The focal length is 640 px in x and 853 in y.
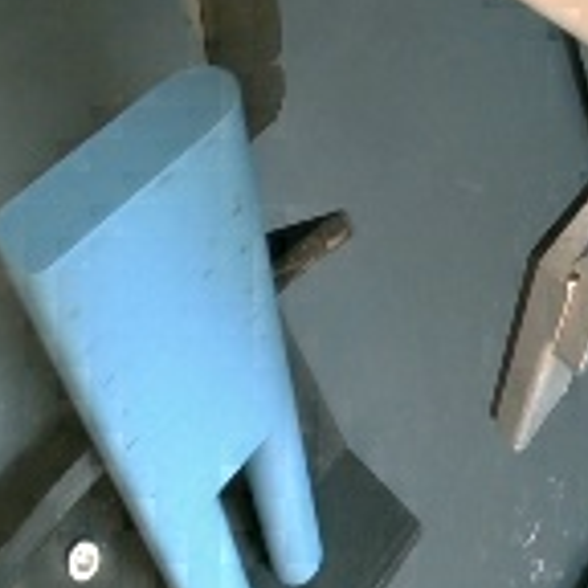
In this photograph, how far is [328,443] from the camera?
0.26 meters

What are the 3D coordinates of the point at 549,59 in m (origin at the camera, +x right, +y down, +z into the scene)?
(0.135, -0.093, 0.337)

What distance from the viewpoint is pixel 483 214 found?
311 millimetres

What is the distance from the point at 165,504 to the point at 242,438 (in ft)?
0.08

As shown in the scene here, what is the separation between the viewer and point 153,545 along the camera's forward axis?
0.543 ft

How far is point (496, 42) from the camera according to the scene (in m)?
0.32

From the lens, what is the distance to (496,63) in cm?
31.8

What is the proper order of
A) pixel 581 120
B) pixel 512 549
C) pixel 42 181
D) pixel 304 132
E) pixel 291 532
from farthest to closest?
pixel 581 120
pixel 512 549
pixel 304 132
pixel 291 532
pixel 42 181

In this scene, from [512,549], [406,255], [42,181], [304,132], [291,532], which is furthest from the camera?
[512,549]

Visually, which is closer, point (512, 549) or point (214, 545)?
point (214, 545)

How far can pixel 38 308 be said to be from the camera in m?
0.12

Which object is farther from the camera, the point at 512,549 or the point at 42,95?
the point at 512,549

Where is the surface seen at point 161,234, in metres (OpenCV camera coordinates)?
(-0.026, -0.008, 0.128)

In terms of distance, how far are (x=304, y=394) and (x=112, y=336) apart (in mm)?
132

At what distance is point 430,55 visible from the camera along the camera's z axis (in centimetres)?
29.7

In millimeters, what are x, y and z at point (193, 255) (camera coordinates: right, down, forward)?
(-21, -6, 135)

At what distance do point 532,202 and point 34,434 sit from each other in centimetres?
24.9

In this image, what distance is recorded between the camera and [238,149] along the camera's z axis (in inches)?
5.30

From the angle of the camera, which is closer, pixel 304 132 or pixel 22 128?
pixel 22 128

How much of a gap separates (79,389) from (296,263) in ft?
0.24

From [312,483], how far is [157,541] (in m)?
0.10

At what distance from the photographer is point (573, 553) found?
1.106 feet
